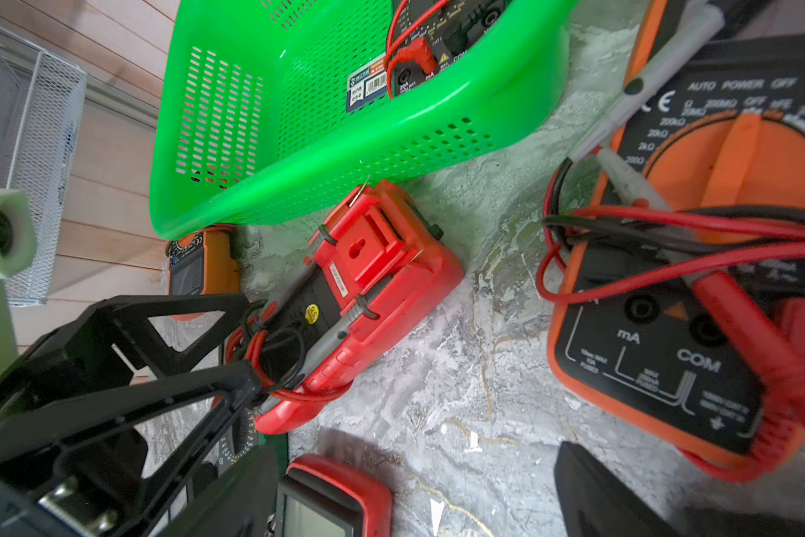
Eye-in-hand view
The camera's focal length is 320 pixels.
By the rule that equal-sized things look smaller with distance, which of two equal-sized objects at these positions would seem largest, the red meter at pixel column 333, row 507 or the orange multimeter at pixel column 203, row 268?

the red meter

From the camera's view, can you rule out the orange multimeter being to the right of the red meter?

yes

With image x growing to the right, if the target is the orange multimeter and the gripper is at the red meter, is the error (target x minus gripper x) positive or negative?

negative

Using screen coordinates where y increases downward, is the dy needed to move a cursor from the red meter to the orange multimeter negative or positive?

negative

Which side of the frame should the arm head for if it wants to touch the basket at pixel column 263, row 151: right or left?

left

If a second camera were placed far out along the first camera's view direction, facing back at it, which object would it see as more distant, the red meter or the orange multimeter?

the red meter

